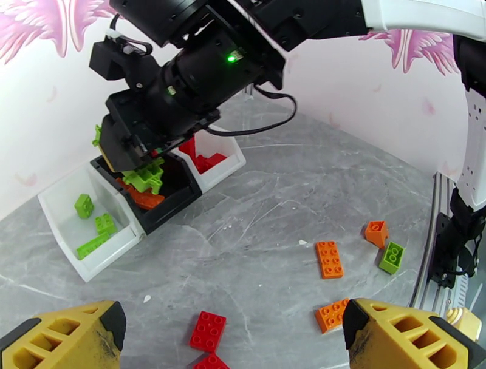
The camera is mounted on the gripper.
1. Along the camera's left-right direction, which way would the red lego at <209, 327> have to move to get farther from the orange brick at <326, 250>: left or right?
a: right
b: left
b
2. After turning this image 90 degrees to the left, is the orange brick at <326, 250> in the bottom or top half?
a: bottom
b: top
b
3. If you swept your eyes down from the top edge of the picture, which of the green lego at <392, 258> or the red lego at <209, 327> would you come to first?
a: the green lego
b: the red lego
a
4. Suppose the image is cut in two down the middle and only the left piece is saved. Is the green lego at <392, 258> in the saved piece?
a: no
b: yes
a
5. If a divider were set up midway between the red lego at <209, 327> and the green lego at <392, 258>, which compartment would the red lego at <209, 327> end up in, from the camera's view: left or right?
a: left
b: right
a
